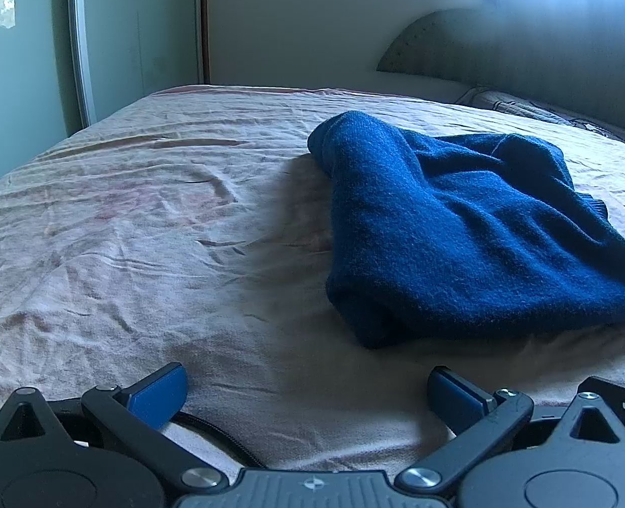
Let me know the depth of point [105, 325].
0.165 metres
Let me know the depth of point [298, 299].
0.186 metres
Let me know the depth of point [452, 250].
0.169 metres
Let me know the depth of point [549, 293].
0.154 metres
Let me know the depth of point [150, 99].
0.667 metres
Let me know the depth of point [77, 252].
0.213 metres
